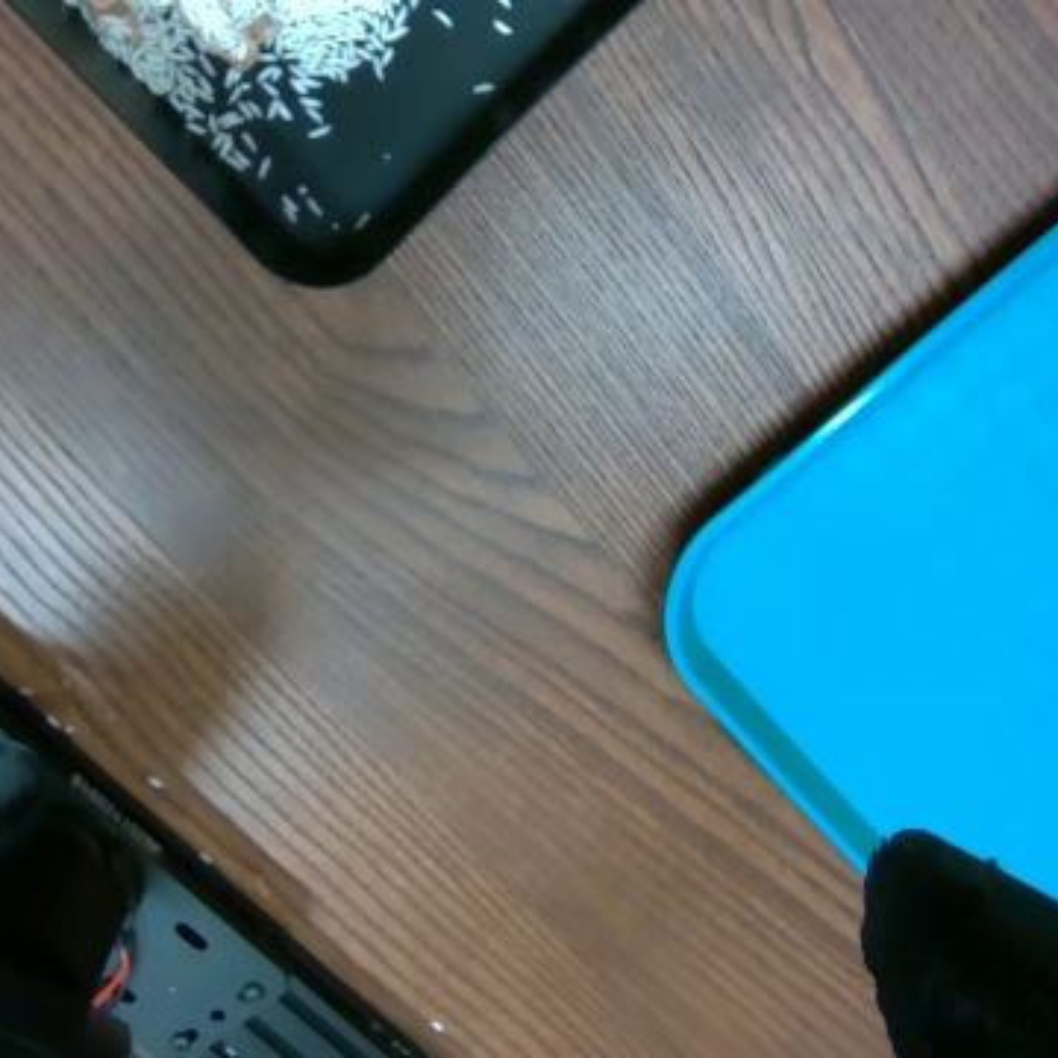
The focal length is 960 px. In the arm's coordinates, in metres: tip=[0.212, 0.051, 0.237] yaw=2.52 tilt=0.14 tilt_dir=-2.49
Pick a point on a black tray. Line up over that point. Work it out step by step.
Black tray: at (409, 119)
Spot straight below the gripper: (387, 403)
Error right in the picture: about 0.006 m
Error up in the picture: about 0.091 m
Picture right, in the arm's axes = (cos(yaw), sin(yaw)) = (cos(2.52), sin(2.52)) = (-0.813, 0.582)
Picture up, in the arm's axes = (-sin(yaw), cos(yaw)) = (-0.582, -0.813)
Move = error right * picture right + error up * picture up = 0.006 * (-0.813, 0.582) + 0.091 * (-0.582, -0.813) = (-0.058, -0.070) m
Target = tip + move = (0.212, 0.051) + (-0.058, -0.070) = (0.154, -0.019) m
Length of the move = sqrt((-0.058)^2 + (-0.070)^2) = 0.091 m
Lined up to begin with (within 0.02 m)? 0.091 >= 0.02, so no
